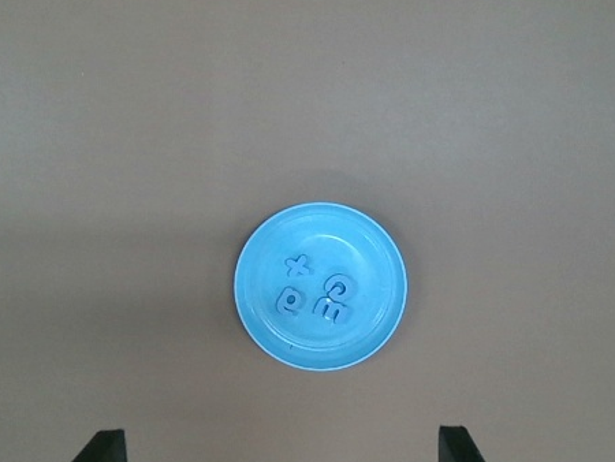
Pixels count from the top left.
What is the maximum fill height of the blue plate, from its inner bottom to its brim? 1.8cm
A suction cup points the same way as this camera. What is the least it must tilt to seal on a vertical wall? 83°
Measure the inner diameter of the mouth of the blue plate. 18.4cm
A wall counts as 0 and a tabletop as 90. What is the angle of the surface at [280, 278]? 87°
